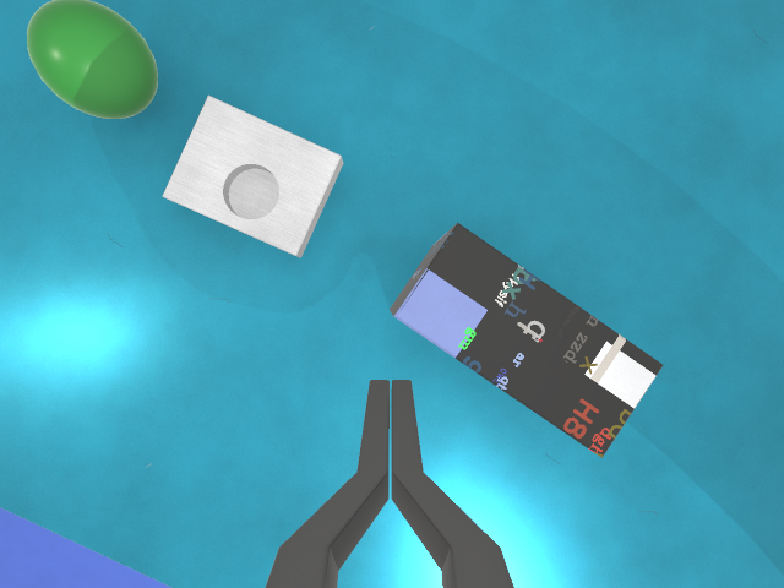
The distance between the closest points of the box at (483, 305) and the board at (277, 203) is 50 mm.
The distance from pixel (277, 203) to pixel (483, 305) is 104 mm.
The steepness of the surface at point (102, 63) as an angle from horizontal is 48 deg.
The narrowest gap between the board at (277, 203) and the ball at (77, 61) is 20 mm.
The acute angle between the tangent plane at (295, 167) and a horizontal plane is 0 deg.
